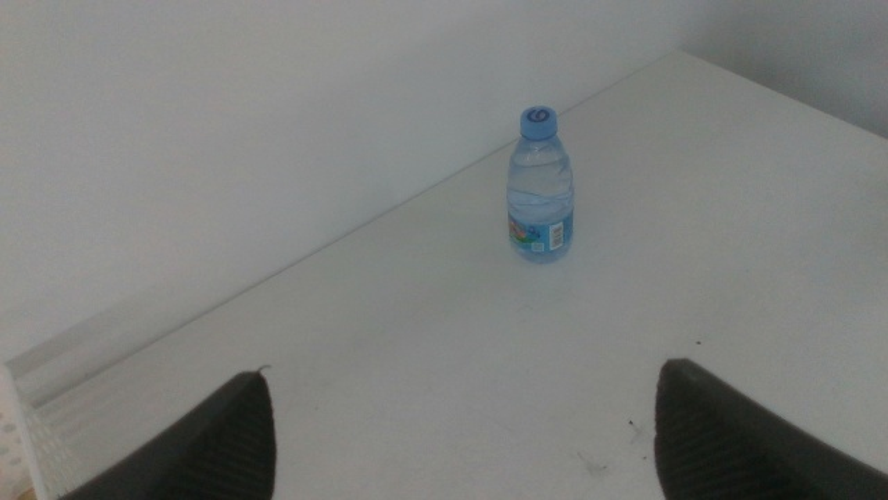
1. What gripper opening do I need for the bottle at (540, 188)? Use cm. Roughly is fine.
6 centimetres.
2. Tell me the distance between the camera and the bottle at (540, 188). Use cm. Roughly is fine.
57 centimetres.
